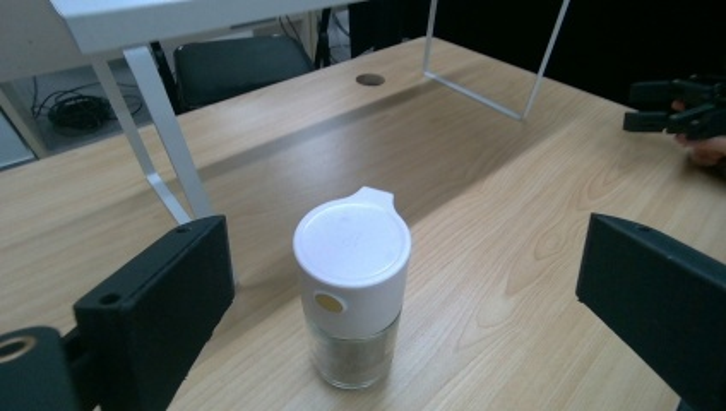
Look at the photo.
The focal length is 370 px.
sensor-to-jar at <355, 285> distance (centimetres): 19.8
spatial distance the jar at <355, 285> to the spot at <427, 67> (centimetres): 65.7
the spot at <435, 363> z-depth (centimetres): 30.8
measured depth of the spot at <72, 137> (centimetres): 147.5
line length the spot at <529, 256> to the spot at <675, 194> (centimetres): 26.6
depth separation the spot at <511, 345> to the spot at <529, 256> (centimetres): 7.9
far object the spot at <427, 67> vs the spot at <675, 194>: spot at <427, 67>
sensor-to-spot at <192, 190> distance (centimetres): 25.1
